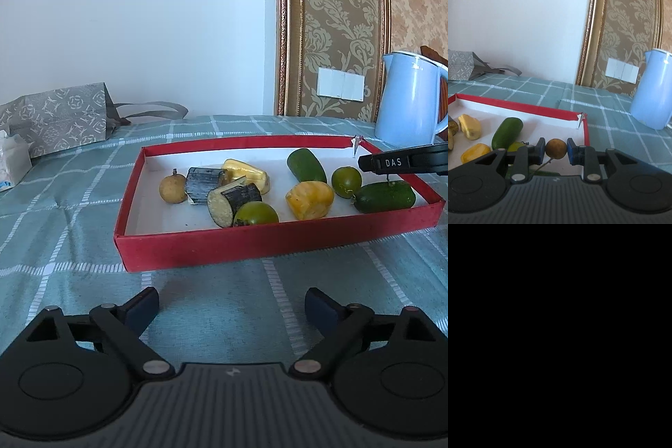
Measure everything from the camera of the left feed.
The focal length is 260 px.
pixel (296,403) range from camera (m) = 0.045
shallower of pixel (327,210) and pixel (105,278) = pixel (105,278)
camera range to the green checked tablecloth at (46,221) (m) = 0.234
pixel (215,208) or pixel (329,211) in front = pixel (215,208)
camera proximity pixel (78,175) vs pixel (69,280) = pixel (69,280)
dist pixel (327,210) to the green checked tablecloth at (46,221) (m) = 0.291
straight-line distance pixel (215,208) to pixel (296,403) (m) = 0.172
